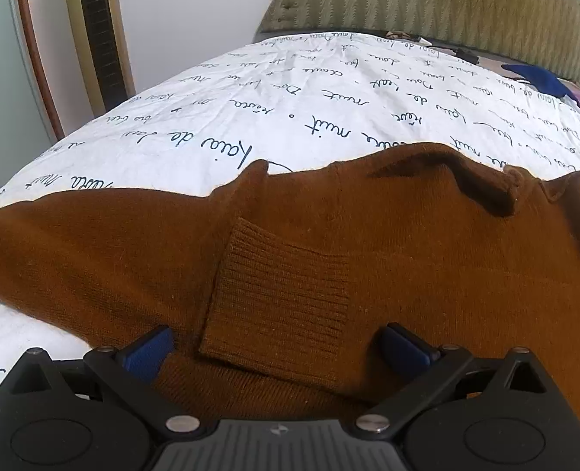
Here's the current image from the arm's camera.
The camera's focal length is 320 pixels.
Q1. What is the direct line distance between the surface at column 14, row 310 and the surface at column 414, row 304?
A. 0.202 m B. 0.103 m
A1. A.

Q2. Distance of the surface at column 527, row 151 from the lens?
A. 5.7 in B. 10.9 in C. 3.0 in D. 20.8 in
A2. B.

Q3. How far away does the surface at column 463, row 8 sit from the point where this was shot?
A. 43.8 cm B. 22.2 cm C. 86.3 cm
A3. C.

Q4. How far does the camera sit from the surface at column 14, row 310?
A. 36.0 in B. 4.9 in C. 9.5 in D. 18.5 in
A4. B.

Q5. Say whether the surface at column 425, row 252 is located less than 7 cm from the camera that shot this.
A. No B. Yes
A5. A.

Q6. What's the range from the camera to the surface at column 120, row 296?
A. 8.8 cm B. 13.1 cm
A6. B.

